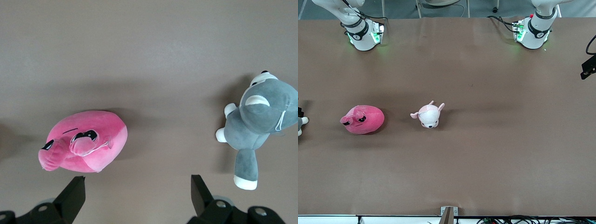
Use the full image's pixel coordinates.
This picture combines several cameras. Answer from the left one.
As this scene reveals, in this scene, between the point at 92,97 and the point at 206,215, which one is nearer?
the point at 206,215

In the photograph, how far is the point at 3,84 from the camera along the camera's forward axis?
0.472 meters

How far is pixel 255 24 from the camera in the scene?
1.437ft

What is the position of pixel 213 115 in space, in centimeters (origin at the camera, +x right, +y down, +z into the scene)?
(17.4, 0.8, 49.4)

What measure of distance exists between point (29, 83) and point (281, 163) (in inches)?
29.42

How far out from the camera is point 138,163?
528 millimetres

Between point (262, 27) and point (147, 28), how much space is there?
282 mm

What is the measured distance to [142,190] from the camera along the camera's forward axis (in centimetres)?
55.1

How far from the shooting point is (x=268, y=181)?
1.786ft

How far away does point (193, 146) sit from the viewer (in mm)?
516

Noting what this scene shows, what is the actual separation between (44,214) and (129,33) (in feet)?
1.397

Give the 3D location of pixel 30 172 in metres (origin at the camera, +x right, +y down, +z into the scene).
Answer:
(-0.359, 0.177, 0.535)

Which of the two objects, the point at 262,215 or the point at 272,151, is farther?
the point at 272,151

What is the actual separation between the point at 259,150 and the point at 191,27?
15.44 inches

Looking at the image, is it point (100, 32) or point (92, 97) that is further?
point (92, 97)

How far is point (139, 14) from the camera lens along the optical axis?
0.433 metres

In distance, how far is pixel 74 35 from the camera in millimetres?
443

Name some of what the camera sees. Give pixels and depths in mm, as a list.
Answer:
- husky plush [258, 121]: 359 mm
